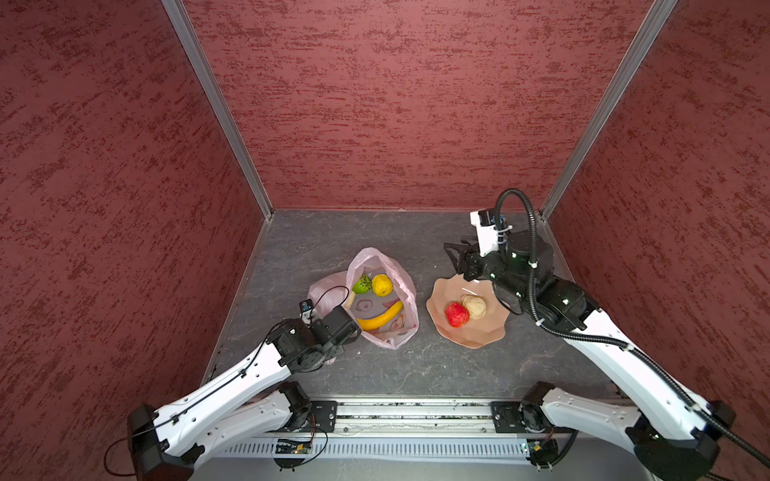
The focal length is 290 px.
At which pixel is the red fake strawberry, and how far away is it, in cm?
(456, 315), 86.9 cm
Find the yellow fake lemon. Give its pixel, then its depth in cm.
(381, 283), 94.0 cm
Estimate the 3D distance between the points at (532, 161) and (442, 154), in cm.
34.5
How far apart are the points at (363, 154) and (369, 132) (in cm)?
9.0
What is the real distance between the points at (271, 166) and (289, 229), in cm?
25.4
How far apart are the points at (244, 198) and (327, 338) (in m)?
0.768
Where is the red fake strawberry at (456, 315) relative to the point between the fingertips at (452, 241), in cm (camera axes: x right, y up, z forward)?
5.3, -22.3, 20.0
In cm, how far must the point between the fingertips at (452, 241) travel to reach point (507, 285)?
17.5
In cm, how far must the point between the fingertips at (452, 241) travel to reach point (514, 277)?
18.0
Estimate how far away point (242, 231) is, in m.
1.088
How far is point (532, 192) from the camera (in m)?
1.200
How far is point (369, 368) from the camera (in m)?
0.838
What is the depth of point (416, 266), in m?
1.068
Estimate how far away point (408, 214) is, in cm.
123.0
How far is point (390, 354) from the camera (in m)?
0.862
